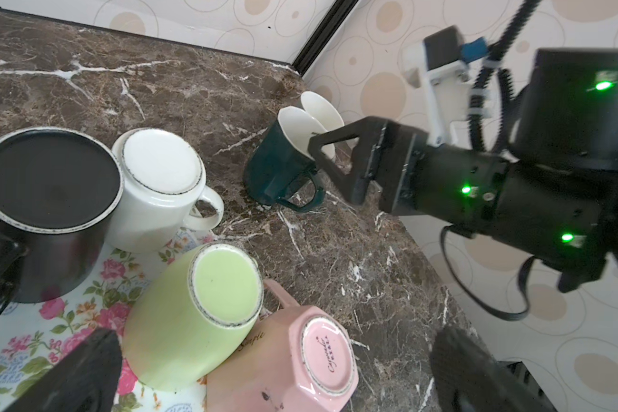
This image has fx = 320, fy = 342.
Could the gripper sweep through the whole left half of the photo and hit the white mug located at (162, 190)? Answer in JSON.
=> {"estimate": "yes"}
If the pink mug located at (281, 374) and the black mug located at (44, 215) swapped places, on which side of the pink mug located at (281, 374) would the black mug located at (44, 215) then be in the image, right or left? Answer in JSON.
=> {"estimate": "right"}
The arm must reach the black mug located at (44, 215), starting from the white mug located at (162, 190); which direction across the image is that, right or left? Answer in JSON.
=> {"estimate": "left"}
